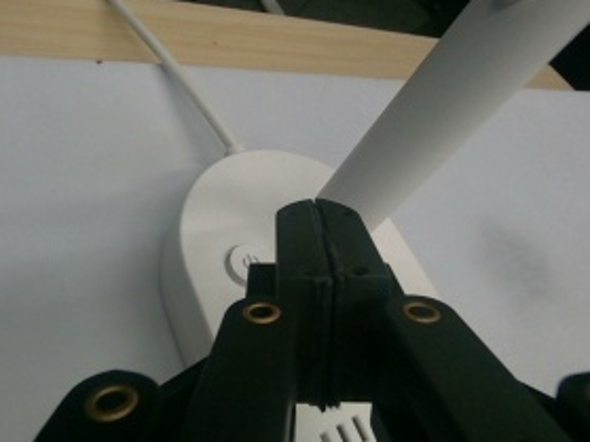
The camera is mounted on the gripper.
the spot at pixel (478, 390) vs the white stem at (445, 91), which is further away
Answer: The white stem at (445, 91).
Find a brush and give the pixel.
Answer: There isn't a brush in this view.
